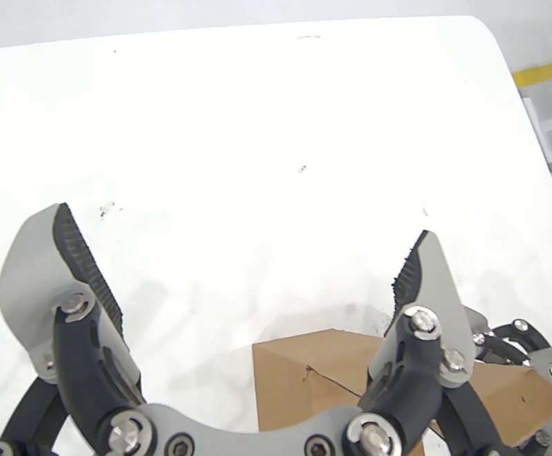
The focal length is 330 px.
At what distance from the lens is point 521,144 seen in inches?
19.28

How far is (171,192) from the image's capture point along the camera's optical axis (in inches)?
9.83

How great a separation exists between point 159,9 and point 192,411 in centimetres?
110.9

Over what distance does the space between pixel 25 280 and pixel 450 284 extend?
0.12 m

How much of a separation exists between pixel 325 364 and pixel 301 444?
5.77 inches

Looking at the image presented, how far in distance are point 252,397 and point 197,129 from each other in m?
0.22

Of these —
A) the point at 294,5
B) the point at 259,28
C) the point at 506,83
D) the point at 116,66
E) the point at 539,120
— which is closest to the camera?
the point at 116,66

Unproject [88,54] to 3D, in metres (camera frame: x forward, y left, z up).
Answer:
(0.235, 0.144, 0.133)

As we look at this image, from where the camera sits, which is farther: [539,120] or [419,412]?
[539,120]

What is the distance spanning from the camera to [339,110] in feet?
1.12

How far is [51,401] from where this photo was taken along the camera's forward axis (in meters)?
0.07

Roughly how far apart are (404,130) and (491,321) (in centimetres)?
24.5

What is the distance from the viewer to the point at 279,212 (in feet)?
0.96

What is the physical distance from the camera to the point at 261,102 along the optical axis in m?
0.30

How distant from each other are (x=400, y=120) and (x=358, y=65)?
0.08 meters

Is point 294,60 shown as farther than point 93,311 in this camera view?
Yes

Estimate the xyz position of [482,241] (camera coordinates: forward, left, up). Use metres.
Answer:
(0.415, -0.251, -0.016)

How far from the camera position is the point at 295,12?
121.6 centimetres

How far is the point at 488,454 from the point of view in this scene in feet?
0.23

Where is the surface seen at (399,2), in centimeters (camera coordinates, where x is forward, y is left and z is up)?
(152.4, -57.9, 105.2)

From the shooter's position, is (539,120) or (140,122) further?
(539,120)

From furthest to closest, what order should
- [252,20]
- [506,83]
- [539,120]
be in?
[539,120] > [252,20] > [506,83]

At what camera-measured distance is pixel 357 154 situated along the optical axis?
0.34 metres
